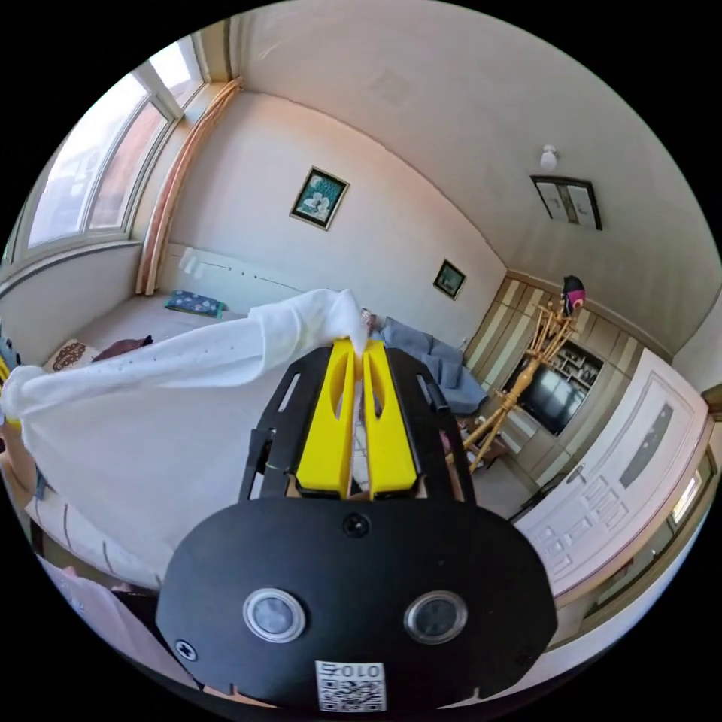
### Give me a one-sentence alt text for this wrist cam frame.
A gripper with yellow fingers holds up a piece of white fabric in a room with a bed, a sofa and a wooden stand.

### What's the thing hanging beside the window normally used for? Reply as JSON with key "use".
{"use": "blocking light and giving privacy at the window"}

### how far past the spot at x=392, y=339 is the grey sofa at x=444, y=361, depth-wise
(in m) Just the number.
0.44

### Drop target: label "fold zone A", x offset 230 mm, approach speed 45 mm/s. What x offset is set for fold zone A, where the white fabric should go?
The x offset for fold zone A is 230 mm.

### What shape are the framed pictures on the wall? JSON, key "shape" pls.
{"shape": "rectangular"}

